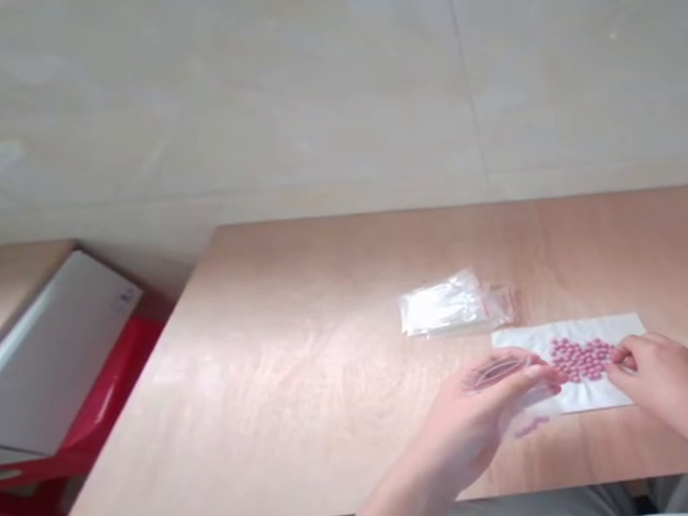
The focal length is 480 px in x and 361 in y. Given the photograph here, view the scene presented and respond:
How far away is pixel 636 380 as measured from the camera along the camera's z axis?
0.36 metres

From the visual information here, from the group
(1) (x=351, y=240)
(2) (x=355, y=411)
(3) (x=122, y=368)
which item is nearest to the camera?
(2) (x=355, y=411)

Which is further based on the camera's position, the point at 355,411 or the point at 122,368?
the point at 122,368

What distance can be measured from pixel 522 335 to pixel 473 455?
0.703 feet

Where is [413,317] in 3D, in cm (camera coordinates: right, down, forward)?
(7.5, 9.0, 57.3)

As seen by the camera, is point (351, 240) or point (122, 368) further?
point (122, 368)

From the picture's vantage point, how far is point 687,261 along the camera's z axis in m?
0.50

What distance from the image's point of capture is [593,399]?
414mm

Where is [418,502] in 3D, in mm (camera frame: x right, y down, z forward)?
(43, 213, 312)

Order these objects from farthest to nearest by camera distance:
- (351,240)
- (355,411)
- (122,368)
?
1. (122,368)
2. (351,240)
3. (355,411)

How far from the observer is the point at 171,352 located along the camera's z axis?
65.8 cm

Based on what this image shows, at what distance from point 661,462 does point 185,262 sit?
2.635ft

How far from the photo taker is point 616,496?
1.446ft

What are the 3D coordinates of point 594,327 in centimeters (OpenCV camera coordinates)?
(26.1, 10.1, 47.5)

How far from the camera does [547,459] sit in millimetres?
387

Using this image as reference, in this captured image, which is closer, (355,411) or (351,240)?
(355,411)

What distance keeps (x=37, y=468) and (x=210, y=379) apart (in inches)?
27.17

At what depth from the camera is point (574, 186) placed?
0.64 m

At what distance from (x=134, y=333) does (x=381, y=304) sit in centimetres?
47.0

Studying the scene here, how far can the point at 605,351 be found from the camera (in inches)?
17.58

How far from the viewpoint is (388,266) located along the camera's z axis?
2.185 feet

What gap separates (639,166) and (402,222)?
358mm

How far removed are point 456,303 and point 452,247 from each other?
0.455 ft
